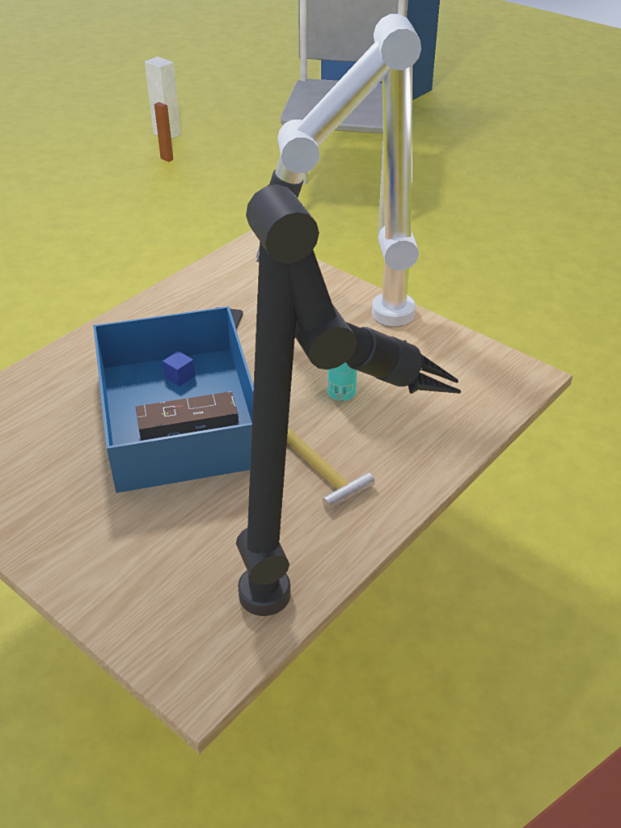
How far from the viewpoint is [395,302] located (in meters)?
2.135

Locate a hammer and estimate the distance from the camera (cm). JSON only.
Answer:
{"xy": [330, 474], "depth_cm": 175.5}

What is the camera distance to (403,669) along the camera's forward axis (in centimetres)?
214.3

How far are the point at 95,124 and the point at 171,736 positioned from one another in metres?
3.324

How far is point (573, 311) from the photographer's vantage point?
10.646 feet

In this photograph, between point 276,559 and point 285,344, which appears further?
point 276,559

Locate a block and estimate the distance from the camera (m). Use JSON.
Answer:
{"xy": [179, 368], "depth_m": 1.959}

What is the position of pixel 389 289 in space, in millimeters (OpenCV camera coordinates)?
(185, -293, 2116)

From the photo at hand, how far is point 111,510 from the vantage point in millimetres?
1716

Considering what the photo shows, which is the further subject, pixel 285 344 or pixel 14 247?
pixel 14 247

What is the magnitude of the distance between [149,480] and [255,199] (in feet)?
2.619

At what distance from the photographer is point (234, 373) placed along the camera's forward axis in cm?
202.0

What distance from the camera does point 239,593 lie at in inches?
60.31

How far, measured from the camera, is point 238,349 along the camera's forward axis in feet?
6.325

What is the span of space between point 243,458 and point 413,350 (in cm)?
57.6

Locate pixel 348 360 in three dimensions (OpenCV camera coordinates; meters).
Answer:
(0.051, -0.073, 1.219)

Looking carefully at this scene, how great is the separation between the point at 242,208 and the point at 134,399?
2.041 metres

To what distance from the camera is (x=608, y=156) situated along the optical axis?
4176 mm

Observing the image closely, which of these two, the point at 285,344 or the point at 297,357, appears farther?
the point at 297,357
